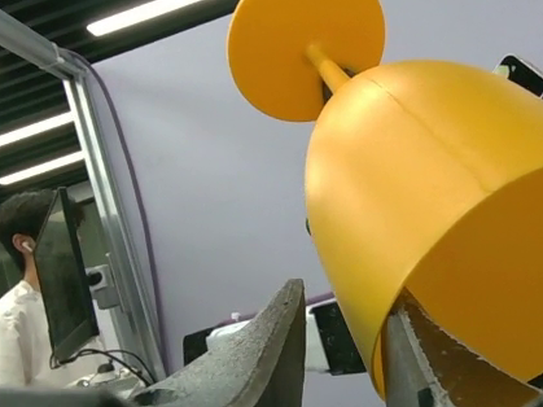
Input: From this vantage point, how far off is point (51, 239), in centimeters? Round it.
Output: It's about 86 cm away.
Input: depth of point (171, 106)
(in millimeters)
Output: Point (171, 106) sits about 949 mm away.
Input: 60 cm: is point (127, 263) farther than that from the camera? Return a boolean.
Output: true
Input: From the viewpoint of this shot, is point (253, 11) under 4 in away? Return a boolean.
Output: false
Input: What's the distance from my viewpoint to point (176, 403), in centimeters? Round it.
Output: Depth: 7 cm.
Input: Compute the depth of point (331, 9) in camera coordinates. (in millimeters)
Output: 244 mm from the camera.
